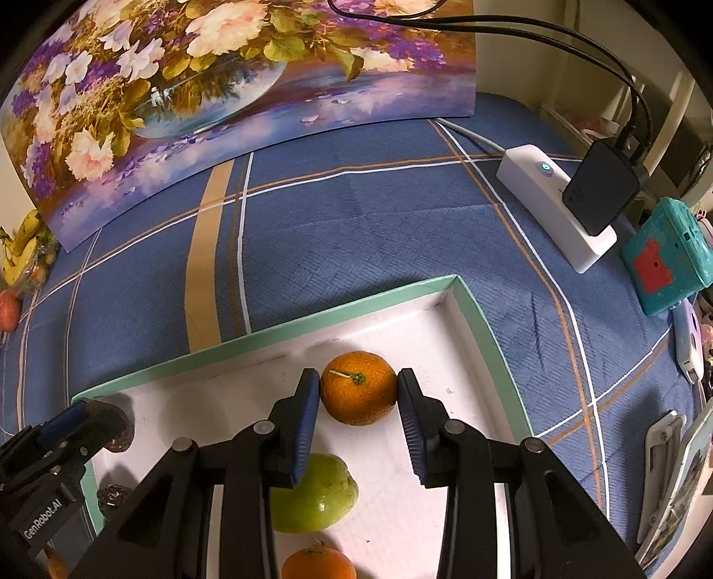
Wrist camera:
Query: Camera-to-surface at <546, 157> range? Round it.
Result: 17 centimeters
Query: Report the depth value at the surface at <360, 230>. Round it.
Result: 18 centimeters
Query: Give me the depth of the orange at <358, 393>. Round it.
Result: 10 centimeters
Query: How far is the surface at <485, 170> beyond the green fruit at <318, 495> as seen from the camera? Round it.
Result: 11 centimeters
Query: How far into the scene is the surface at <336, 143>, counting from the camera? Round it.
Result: 22 centimeters
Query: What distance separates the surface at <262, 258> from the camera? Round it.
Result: 17 centimeters
